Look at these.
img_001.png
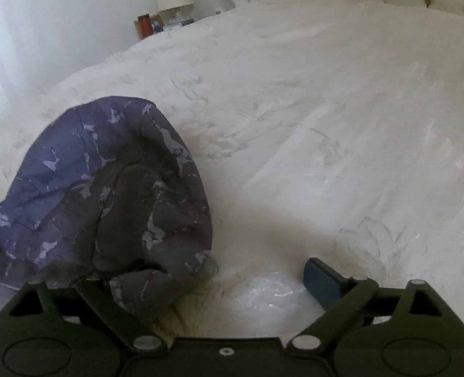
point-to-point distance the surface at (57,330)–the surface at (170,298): 3 inches
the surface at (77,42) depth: 41 inches
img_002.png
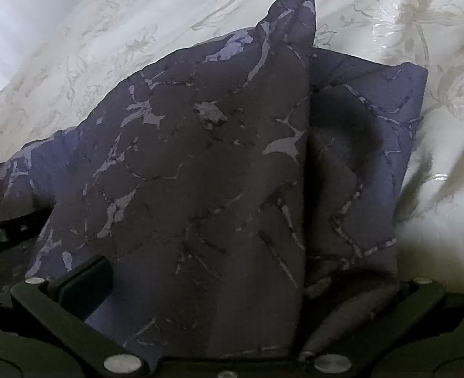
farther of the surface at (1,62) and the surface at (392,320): The surface at (1,62)
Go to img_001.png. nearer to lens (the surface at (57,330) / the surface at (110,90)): The surface at (57,330)
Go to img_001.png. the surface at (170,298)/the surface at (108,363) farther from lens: The surface at (170,298)
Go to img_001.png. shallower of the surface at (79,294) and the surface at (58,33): The surface at (79,294)
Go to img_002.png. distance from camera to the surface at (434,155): 5 inches
